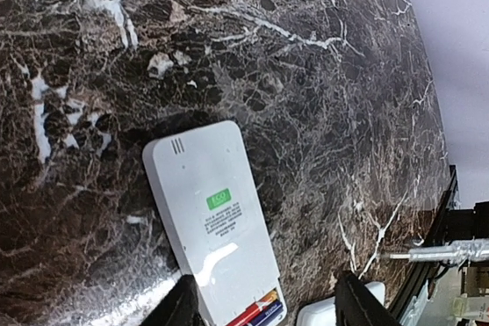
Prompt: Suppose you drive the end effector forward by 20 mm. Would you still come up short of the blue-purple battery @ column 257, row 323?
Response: Yes.

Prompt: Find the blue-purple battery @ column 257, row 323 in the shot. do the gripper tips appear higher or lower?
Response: Higher.

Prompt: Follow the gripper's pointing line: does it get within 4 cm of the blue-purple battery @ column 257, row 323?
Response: No.

